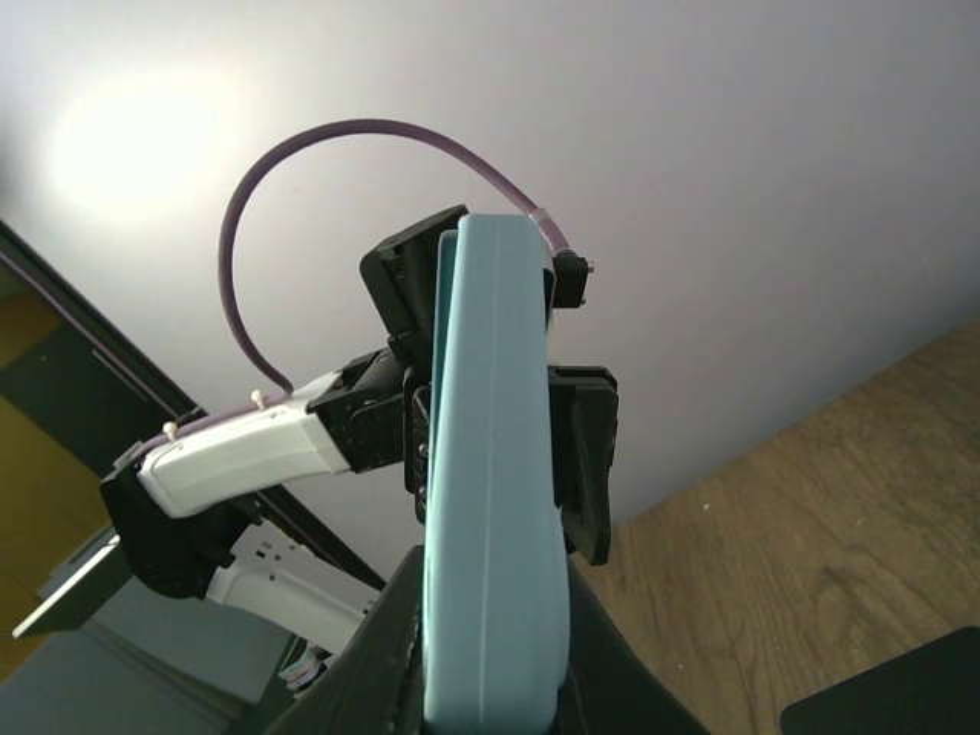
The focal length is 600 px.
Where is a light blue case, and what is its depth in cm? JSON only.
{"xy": [495, 581], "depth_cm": 5.4}
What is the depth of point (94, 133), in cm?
68.1
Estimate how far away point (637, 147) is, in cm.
63.0
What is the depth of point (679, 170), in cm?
63.5
